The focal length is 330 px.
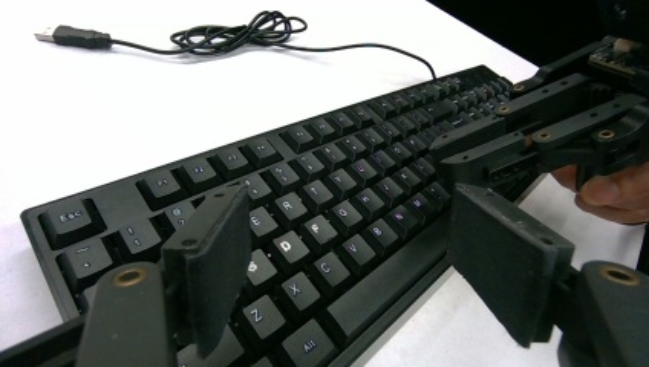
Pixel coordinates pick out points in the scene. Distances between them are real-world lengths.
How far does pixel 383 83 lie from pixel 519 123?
166mm

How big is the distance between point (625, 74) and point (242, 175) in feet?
0.662

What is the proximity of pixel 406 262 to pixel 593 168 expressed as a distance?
9.6cm

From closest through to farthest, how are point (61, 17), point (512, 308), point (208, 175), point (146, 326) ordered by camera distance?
1. point (146, 326)
2. point (512, 308)
3. point (208, 175)
4. point (61, 17)

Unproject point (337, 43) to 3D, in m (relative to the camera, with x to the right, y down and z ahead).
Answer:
(0.014, -0.152, 0.359)

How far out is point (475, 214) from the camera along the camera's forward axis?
0.085 metres

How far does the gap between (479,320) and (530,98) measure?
127 millimetres

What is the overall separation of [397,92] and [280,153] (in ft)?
0.453

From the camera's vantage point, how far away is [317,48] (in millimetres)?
323

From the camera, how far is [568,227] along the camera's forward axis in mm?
257

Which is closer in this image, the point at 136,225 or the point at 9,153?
the point at 136,225

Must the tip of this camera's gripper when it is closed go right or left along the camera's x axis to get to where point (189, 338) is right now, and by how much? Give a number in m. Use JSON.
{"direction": "left", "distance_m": 0.038}

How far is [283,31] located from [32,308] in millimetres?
284

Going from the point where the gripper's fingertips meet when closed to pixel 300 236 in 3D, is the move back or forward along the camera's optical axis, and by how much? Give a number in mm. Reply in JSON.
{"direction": "forward", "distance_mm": 52}

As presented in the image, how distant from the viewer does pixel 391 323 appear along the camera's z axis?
0.152 meters

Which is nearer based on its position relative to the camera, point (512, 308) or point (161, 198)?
point (512, 308)

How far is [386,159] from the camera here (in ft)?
0.708

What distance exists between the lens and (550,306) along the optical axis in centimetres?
6.7

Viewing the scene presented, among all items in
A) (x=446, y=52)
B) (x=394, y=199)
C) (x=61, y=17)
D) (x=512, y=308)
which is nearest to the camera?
(x=512, y=308)

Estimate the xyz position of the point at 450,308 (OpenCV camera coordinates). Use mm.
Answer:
(69, 68, 181)

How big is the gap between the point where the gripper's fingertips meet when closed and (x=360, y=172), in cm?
9.0

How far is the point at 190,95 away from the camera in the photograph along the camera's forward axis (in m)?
0.241

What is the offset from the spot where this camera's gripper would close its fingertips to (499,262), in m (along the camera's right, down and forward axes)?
(0.031, 0.011, -0.037)

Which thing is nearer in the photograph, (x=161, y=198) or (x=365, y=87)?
(x=161, y=198)

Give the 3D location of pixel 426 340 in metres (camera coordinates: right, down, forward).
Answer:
(0.051, 0.078, 0.164)

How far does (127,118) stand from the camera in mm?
209

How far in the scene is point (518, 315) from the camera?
0.236 feet
